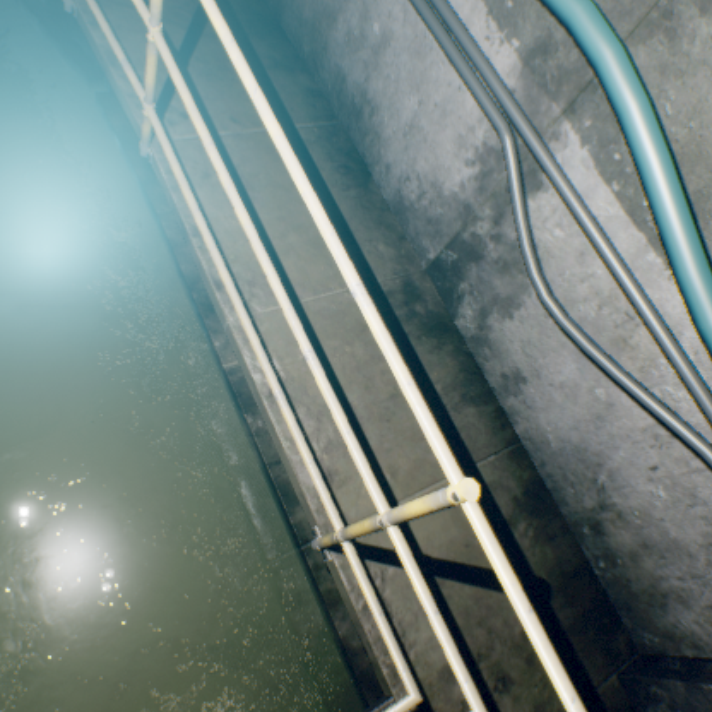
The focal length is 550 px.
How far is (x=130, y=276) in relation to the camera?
388 centimetres

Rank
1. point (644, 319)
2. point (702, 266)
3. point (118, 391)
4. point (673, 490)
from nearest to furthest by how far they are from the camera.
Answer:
point (702, 266), point (644, 319), point (673, 490), point (118, 391)

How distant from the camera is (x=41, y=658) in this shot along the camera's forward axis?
2.76 metres

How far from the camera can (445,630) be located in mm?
1923

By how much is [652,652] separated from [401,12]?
3.76 m

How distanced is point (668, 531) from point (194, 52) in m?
3.99

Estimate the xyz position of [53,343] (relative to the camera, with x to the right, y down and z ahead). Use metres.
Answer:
(-1.99, -0.08, 3.46)

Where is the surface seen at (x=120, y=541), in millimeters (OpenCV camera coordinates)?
(-1409, 1109, 3141)

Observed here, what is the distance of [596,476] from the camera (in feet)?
9.76

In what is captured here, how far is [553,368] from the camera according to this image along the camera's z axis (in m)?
3.01

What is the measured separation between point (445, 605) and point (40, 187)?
3888 mm

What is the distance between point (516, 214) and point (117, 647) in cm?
314

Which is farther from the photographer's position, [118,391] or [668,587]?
[118,391]

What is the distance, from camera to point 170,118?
3348 mm

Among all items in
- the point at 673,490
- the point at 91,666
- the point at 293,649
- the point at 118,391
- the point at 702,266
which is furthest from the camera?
the point at 118,391

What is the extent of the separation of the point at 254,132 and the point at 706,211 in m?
2.58

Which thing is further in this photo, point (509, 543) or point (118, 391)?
point (118, 391)

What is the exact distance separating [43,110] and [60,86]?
0.76 ft

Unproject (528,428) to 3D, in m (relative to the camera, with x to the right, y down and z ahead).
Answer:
(0.99, 0.43, 3.28)

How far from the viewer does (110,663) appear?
2875mm

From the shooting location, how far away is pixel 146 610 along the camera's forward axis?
305 centimetres

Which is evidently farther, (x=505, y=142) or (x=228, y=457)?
(x=228, y=457)

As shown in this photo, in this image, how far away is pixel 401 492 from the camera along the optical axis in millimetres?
2902
